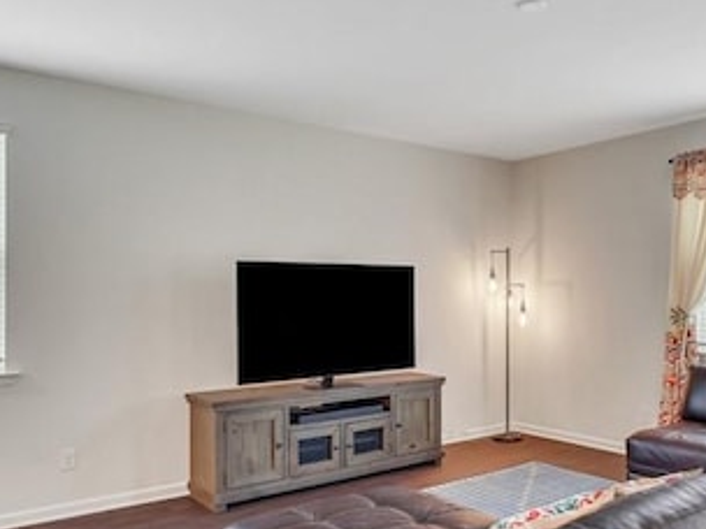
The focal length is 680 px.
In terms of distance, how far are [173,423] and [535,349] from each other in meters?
3.18

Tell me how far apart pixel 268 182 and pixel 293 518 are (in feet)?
9.70

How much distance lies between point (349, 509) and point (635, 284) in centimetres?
340

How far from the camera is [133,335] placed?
4660mm

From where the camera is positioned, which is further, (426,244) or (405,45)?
(426,244)

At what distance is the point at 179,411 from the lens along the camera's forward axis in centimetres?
480

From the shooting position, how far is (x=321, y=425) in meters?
4.69

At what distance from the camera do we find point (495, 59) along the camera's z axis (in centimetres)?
371

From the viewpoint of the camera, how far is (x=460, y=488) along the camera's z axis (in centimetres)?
454

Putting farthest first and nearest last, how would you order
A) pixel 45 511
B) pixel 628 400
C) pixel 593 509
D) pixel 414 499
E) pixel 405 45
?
pixel 628 400 → pixel 45 511 → pixel 405 45 → pixel 414 499 → pixel 593 509

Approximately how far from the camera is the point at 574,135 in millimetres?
5360

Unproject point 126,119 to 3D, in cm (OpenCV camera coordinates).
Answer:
(-138, -92, 469)

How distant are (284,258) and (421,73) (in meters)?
1.84

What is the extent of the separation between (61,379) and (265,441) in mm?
1245

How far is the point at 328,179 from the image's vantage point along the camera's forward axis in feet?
17.8

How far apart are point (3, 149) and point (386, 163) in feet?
8.67

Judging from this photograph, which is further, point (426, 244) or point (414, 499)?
point (426, 244)

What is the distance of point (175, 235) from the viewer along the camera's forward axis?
4814 mm

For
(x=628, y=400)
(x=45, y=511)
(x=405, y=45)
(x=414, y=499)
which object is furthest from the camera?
(x=628, y=400)

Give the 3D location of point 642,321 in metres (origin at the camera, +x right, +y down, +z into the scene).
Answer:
(2.33, 0.46, 5.08)

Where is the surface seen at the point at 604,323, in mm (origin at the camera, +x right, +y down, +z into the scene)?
(2136, 501, 5396)

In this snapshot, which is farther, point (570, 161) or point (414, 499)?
point (570, 161)

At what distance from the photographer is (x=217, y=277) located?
4.96m
